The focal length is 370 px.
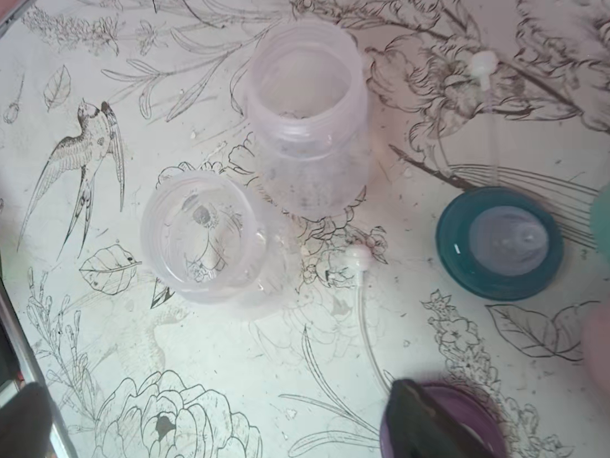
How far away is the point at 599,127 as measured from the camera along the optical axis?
0.984ft

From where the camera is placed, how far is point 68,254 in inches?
11.98

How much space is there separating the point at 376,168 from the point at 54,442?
32.6 cm

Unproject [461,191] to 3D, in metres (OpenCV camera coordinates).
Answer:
(0.105, -0.027, 0.297)

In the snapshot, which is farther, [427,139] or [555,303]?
[427,139]

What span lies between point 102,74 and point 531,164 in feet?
1.215

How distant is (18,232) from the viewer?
311mm

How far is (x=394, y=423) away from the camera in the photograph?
0.106 m

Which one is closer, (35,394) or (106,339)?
(35,394)

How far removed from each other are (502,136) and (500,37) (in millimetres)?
75

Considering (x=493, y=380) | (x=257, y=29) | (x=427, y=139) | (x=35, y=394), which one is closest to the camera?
(x=35, y=394)

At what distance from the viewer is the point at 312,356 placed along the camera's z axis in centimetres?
28.2

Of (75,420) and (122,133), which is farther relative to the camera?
(122,133)

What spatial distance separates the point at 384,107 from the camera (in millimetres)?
311

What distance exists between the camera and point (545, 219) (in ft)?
0.870

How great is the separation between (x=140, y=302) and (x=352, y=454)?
182 mm

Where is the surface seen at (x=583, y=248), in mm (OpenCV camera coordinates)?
(169, 9, 287)

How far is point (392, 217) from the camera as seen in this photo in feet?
0.971

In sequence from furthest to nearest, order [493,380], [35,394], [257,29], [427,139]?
[257,29] → [427,139] → [493,380] → [35,394]

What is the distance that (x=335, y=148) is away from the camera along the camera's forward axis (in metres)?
0.193

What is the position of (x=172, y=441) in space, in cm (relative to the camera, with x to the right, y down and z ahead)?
(-9.9, 14.6, 27.6)

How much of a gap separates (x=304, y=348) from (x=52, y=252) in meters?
0.236

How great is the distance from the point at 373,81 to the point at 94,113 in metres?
0.260
